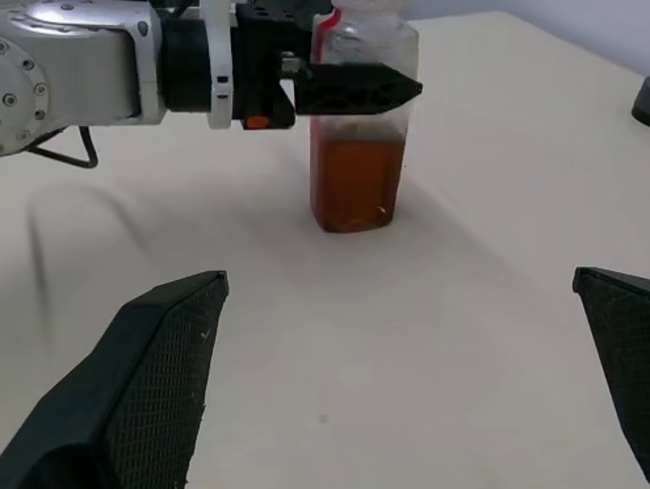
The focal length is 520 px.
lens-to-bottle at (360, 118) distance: 30.4 cm.
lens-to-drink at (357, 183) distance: 33.5 cm.
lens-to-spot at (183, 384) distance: 8.0 cm.
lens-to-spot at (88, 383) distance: 6.4 cm.
